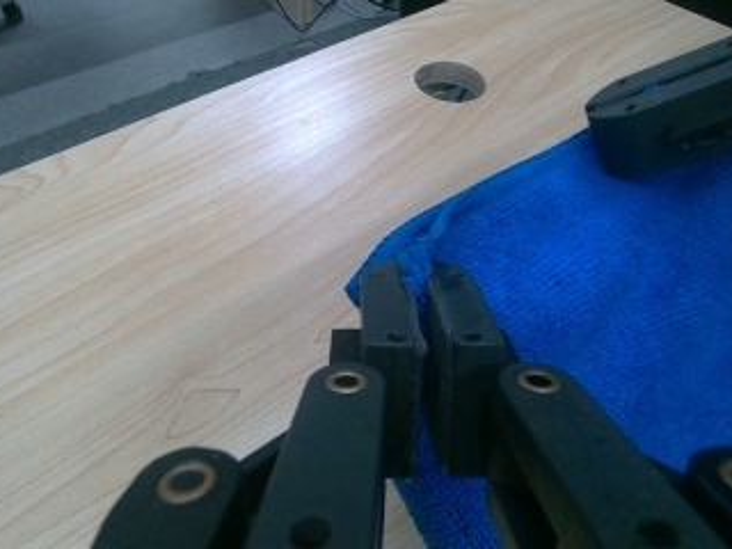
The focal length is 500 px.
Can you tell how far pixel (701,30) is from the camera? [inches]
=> Its depth is about 16.1 inches.
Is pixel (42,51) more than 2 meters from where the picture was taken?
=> no
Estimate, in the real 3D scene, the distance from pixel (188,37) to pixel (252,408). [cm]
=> 153.1 centimeters
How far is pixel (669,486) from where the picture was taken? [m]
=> I'd say 0.049 meters.
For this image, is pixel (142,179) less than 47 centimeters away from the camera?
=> yes
